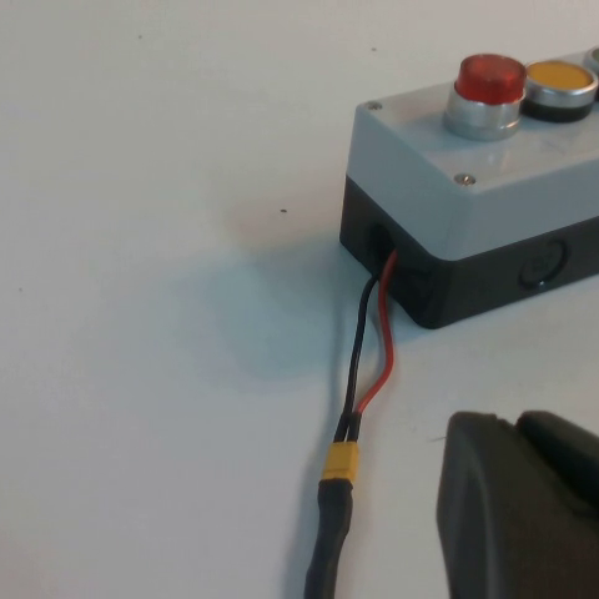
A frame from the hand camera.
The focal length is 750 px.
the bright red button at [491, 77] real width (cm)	2.3
